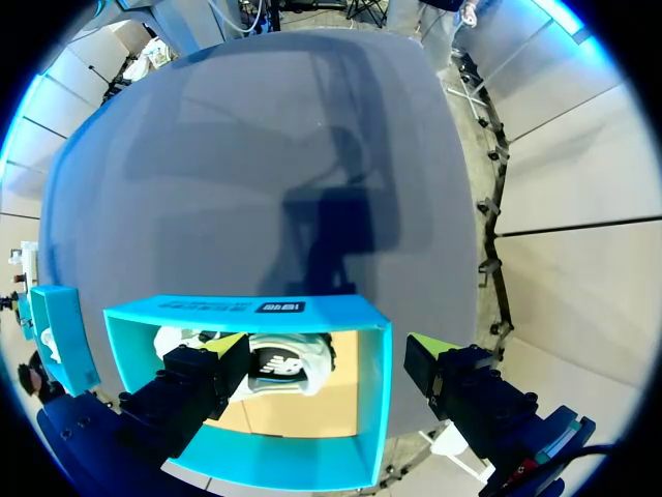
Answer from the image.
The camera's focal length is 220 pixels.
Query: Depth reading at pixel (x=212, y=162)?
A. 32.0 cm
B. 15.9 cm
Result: A
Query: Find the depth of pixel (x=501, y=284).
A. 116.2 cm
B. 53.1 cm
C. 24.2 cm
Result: A
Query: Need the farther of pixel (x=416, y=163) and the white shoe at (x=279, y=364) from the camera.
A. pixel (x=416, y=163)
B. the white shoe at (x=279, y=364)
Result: A
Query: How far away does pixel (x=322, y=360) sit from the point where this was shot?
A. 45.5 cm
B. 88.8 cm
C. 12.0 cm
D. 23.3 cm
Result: D
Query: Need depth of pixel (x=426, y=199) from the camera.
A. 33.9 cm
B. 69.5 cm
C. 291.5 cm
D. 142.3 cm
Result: A
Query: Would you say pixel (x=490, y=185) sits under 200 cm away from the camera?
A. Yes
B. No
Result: A
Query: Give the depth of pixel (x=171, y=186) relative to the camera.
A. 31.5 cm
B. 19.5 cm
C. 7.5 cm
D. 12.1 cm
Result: A
